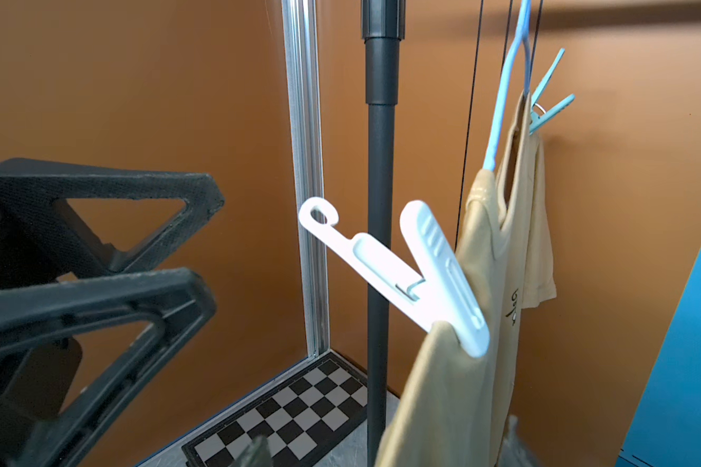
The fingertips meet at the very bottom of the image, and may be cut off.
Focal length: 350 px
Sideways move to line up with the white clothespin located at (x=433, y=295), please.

Approximately 0.015 m to the right.

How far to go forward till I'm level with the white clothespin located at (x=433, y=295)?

Roughly 0.036 m.

